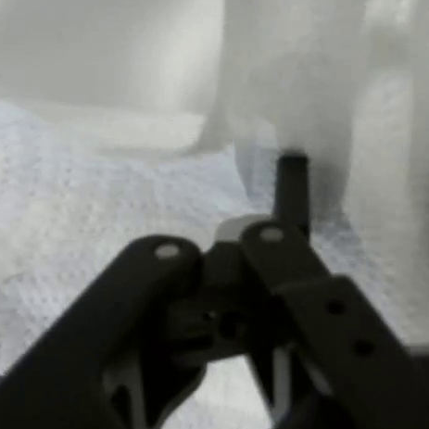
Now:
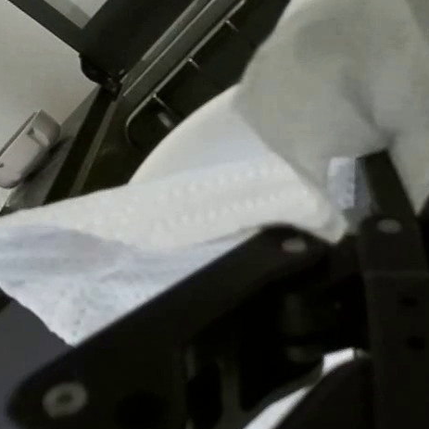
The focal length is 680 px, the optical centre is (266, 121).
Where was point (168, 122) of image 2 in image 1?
out of view
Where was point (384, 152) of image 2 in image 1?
moved
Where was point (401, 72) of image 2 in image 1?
out of view
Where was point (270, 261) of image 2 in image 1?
on the gripper
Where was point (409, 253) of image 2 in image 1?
on the gripper
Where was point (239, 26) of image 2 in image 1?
out of view
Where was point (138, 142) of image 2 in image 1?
out of view
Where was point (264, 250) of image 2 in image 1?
on the gripper
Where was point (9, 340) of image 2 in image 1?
out of view
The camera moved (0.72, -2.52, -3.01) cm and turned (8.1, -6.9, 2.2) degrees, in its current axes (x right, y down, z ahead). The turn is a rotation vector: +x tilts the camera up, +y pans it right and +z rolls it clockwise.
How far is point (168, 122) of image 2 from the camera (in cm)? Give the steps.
Match in image 1: out of view, so can't triangulate
Depth ≈ 30.2 cm
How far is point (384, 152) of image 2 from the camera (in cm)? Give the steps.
Match in image 1: it moved, so can't triangulate
Depth ≈ 16.4 cm
